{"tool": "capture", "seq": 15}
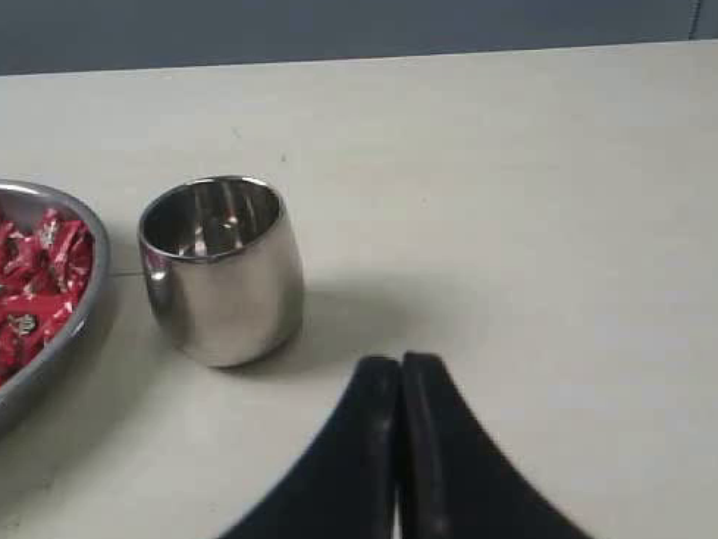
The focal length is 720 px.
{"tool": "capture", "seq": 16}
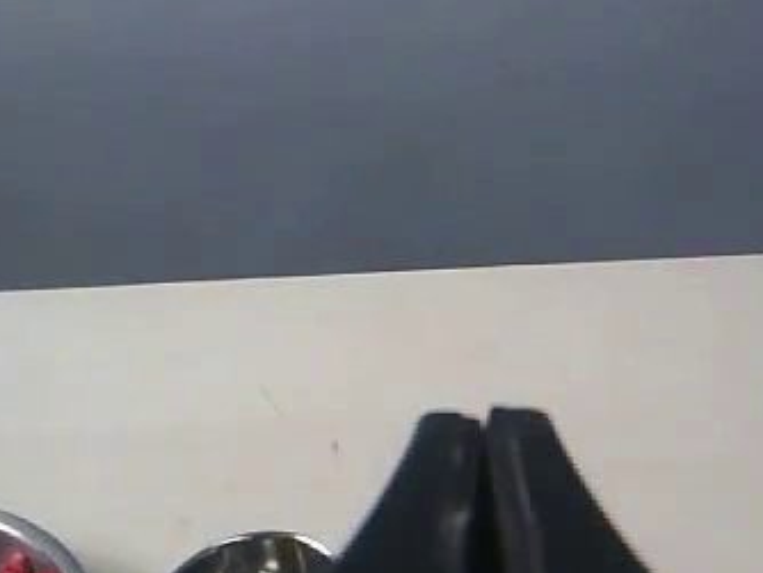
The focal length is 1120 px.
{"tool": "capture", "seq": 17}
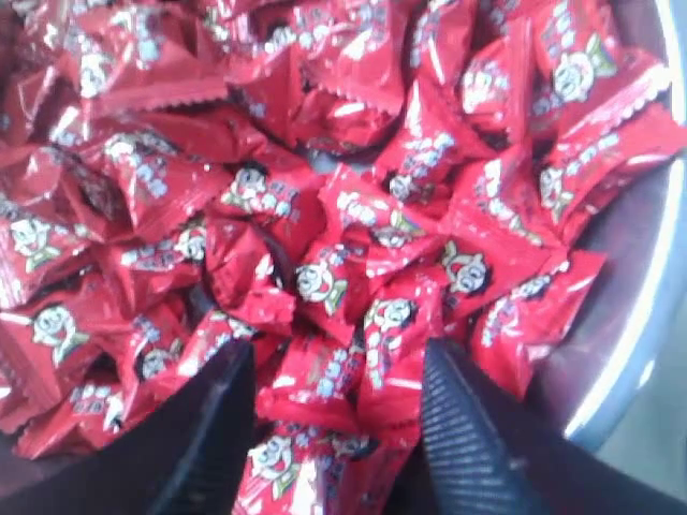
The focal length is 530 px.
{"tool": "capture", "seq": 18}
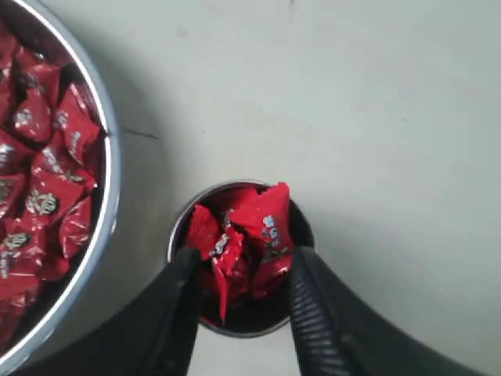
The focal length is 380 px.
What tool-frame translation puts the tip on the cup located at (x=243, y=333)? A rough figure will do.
left: 0 cm, down: 5 cm, forward: 3 cm
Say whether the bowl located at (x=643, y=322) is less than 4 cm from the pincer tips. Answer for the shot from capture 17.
no
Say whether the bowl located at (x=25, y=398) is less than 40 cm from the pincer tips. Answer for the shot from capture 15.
yes
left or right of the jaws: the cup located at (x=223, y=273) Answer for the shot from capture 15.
left
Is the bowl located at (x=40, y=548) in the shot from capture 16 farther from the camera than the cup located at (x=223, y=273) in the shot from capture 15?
yes
